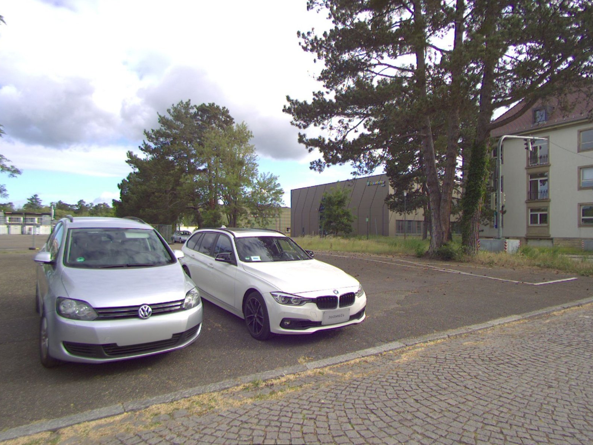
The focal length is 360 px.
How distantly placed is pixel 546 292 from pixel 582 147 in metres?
36.0

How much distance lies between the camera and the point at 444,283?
9.67 m

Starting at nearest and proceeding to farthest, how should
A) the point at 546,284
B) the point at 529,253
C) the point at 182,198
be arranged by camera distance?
1. the point at 546,284
2. the point at 529,253
3. the point at 182,198

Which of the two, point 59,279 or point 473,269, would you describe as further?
point 473,269

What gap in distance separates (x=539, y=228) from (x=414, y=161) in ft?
47.1

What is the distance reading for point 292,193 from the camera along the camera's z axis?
78.4 metres

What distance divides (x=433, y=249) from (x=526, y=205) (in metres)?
29.8

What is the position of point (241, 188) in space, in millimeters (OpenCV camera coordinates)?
(-6603, -3977, 43519)

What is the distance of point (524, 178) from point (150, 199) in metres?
45.1

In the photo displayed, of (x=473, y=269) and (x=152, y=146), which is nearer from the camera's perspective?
(x=473, y=269)

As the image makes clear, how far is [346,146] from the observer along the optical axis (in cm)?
1473

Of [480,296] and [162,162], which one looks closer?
[480,296]

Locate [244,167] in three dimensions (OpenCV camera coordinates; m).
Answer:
(-6.25, -6.35, 43.25)

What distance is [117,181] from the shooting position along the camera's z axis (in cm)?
7007

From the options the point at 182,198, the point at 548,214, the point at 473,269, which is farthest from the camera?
the point at 182,198

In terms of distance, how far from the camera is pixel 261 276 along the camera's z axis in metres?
5.02

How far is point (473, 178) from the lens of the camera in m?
17.5

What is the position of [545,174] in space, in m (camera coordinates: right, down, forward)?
(25.72, -4.84, 39.35)

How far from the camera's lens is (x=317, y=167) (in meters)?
19.8

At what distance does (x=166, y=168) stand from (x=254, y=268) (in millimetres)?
45808

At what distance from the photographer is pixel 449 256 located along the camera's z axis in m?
16.9

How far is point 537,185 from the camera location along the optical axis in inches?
1704

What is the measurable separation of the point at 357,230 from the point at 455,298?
51.8 meters
